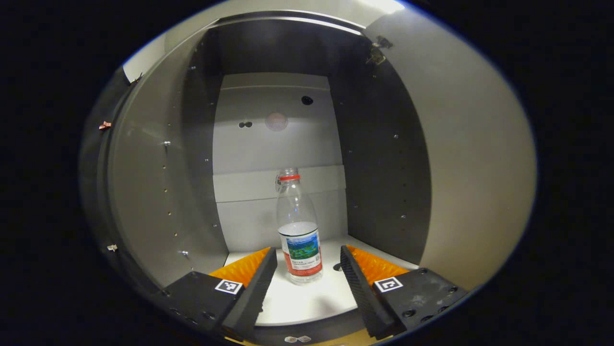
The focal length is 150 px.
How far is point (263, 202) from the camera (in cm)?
37.0
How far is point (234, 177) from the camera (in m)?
0.350
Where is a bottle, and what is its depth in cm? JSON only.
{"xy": [297, 221], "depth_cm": 21.6}
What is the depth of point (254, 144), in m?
0.380
